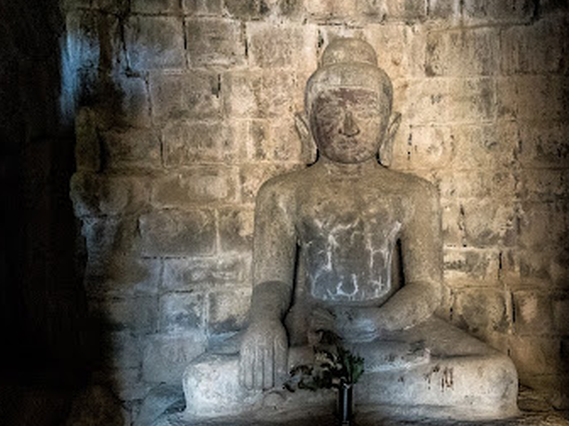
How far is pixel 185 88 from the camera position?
3.72 meters

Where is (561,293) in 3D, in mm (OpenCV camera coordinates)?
(1573, 457, 3457)

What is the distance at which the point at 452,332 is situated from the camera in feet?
9.90

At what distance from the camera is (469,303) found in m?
3.69

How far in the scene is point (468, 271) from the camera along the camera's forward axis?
12.2 feet

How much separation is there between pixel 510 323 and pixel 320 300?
1176mm

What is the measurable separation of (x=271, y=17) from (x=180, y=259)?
1.49m

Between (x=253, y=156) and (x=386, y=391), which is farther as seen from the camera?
(x=253, y=156)

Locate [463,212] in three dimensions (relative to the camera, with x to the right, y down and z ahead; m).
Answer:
(1.07, -0.01, 3.72)

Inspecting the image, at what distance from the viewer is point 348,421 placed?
99.4 inches

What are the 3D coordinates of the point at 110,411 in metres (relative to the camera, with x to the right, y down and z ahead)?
(-0.92, 1.07, 3.51)

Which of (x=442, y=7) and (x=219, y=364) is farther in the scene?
(x=442, y=7)

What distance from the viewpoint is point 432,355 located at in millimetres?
2804

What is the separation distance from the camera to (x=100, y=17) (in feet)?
11.8

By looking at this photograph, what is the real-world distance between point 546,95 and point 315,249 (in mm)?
1582

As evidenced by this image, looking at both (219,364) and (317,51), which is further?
(317,51)

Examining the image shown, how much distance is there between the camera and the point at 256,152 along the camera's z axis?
379 centimetres

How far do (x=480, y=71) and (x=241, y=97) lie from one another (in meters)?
1.40

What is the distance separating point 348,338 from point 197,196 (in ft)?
4.25

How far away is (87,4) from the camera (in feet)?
11.7

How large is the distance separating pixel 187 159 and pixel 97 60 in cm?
70
